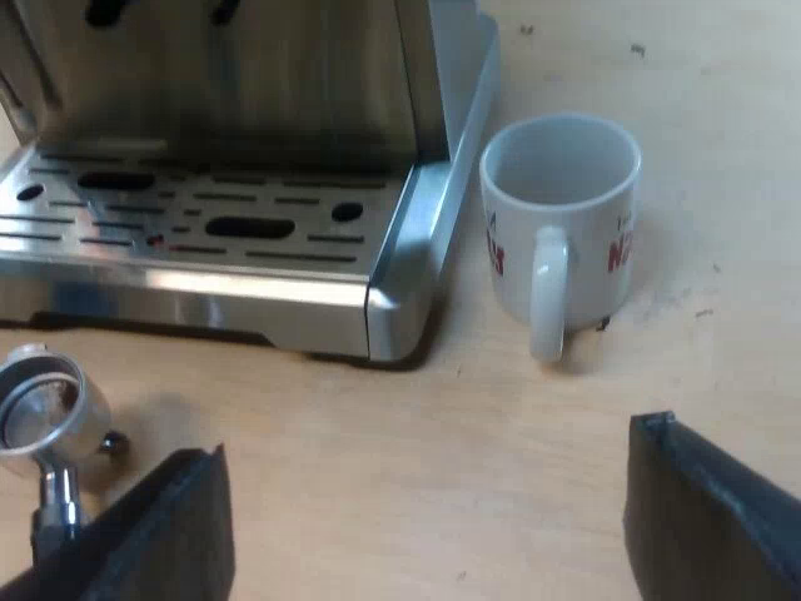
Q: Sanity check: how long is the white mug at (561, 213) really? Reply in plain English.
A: 4.7 inches end to end.
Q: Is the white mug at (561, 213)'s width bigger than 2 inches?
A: yes
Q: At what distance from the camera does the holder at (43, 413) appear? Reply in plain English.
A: That's 15.4 inches.
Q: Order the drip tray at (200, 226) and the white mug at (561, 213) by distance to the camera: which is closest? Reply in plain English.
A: The white mug is the nearer one.
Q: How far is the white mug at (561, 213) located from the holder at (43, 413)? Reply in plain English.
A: About 11.0 inches, straight-line.
